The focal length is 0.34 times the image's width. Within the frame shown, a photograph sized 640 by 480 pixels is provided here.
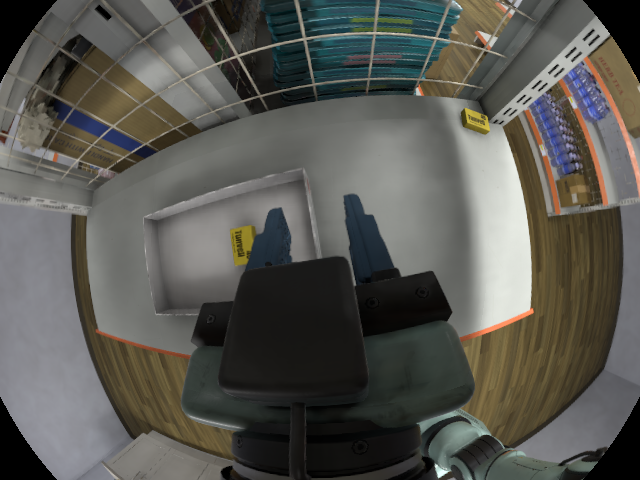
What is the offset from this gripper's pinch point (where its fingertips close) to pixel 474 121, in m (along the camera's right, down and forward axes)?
(0.179, -0.118, 0.016)

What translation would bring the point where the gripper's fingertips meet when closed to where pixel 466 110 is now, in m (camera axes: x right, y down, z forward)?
(0.172, -0.132, 0.017)

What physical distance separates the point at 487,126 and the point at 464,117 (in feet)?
0.104

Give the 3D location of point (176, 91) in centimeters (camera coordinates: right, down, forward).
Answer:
(-14.7, -15.2, 14.8)

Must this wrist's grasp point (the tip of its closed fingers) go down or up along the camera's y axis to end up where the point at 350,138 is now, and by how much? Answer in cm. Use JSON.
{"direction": "up", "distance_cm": 8.5}

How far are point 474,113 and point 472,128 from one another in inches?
0.79

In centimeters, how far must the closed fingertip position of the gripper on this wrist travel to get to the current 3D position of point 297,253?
5.3

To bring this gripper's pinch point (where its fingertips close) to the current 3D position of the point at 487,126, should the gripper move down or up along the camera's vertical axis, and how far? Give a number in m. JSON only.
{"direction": "up", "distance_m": 0.115}

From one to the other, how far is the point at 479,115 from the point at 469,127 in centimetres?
2.4

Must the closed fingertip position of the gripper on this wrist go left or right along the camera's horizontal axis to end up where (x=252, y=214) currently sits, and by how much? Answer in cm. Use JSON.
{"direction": "left", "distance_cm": 6.3}

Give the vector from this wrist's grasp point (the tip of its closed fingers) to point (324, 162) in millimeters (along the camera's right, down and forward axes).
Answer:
(7, -58, 43)

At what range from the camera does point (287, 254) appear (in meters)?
0.143

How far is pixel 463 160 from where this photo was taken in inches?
7.30

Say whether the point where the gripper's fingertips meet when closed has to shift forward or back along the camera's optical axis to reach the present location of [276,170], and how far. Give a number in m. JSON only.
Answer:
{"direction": "forward", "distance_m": 0.047}

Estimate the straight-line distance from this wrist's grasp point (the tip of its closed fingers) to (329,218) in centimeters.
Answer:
4.2

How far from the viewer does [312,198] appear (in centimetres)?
20.0

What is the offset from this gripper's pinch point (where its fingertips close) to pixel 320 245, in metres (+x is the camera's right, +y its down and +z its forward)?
(0.004, 0.022, 0.040)

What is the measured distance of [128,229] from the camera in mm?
226

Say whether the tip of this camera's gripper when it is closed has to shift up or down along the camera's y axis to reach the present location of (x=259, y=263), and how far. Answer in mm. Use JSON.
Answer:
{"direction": "down", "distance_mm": 29}

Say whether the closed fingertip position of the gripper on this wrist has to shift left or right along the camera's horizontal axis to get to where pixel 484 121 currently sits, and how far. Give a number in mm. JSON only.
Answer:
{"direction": "right", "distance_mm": 196}
